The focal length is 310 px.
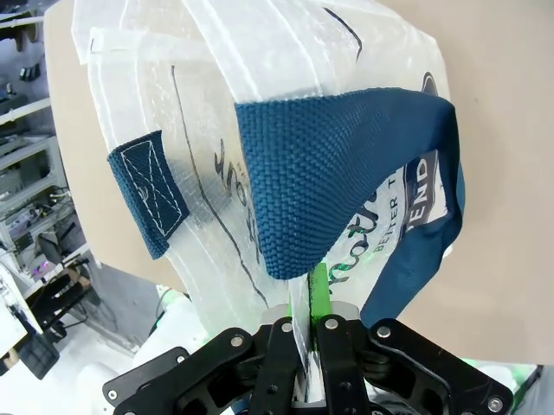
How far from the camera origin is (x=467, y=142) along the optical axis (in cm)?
29.1

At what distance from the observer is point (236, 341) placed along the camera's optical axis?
9.7 cm

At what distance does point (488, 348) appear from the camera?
401mm

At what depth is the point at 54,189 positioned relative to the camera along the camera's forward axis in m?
2.007

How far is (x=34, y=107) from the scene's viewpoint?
1.658m

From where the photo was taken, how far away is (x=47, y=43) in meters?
0.428

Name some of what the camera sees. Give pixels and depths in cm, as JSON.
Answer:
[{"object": "navy strap handle", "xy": [338, 173], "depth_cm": 8.5}]

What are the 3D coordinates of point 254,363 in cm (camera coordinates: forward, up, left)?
(9.3, -4.8, 0.7)

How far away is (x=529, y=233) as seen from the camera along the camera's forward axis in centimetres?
30.1

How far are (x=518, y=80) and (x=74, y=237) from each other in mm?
2933

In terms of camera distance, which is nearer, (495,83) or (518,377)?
(495,83)

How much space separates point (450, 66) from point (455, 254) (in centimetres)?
22.9

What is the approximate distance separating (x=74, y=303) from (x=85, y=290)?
0.177 m

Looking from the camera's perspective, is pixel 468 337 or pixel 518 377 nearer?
pixel 468 337

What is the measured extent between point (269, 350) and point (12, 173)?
8.817 ft

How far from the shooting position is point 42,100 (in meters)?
1.722

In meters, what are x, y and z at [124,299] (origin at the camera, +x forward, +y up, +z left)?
(2.398, -0.737, 1.319)

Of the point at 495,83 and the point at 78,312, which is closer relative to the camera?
the point at 495,83
